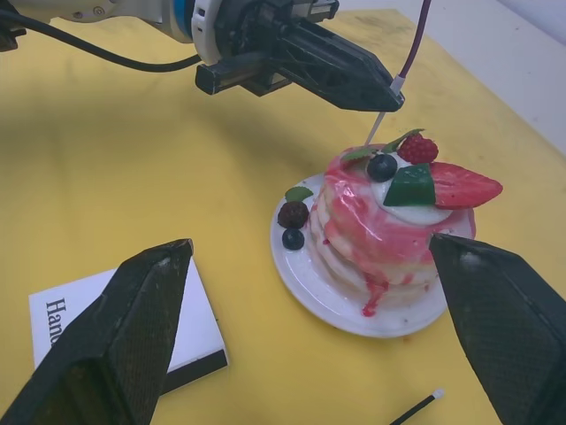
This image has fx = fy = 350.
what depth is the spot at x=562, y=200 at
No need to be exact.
12 inches.

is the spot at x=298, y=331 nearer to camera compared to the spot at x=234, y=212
Yes.

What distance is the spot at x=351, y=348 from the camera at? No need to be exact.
8 inches.

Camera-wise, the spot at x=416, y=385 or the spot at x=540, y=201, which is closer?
The spot at x=416, y=385.

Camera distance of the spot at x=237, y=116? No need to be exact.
12 inches.

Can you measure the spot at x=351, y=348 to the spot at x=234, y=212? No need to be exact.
4 inches.

